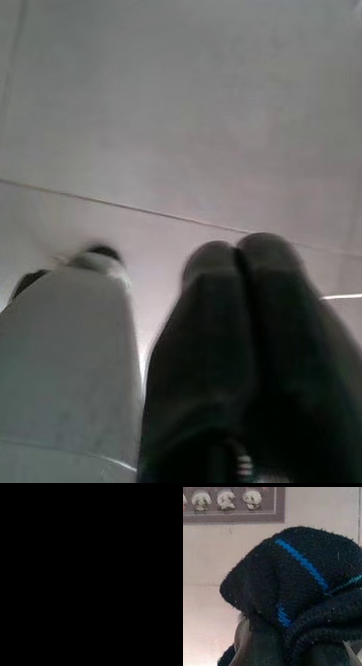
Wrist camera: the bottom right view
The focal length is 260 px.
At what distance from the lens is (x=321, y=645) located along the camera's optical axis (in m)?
0.064

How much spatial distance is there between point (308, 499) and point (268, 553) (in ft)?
1.929

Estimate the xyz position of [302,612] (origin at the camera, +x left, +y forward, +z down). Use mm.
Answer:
(-8, 69, 10)

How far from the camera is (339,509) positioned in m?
0.626

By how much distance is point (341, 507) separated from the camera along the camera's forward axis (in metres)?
0.626

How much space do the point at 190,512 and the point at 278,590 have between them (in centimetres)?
65.2

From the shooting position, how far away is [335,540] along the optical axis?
0.079m

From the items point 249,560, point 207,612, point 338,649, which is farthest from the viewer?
point 207,612

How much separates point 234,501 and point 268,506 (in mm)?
86

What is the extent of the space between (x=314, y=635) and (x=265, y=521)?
59.9 centimetres

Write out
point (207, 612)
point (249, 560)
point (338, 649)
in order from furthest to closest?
1. point (207, 612)
2. point (249, 560)
3. point (338, 649)

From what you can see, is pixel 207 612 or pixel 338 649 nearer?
pixel 338 649

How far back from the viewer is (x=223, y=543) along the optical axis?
0.653 metres

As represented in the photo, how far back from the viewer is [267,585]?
0.079 meters

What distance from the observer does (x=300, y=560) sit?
0.240 ft

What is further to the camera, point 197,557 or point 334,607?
point 197,557

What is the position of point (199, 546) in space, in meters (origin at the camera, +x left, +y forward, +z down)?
(0.184, 0.661, -0.074)

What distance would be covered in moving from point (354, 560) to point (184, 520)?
2.171ft

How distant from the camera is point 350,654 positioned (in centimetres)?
6.3

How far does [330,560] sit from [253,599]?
2.8 cm

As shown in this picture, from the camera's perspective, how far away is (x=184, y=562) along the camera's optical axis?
66.3cm

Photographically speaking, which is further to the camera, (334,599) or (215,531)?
(215,531)

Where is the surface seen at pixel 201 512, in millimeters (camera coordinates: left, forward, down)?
(179, 667, -161)
